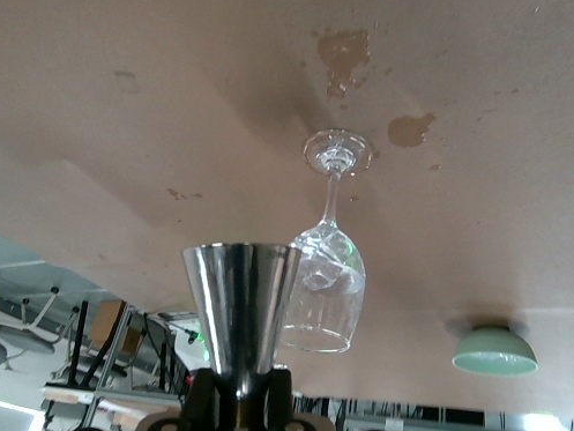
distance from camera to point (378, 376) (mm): 1188
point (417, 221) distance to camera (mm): 538
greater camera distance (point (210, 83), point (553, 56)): point (210, 83)
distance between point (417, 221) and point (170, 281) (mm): 495
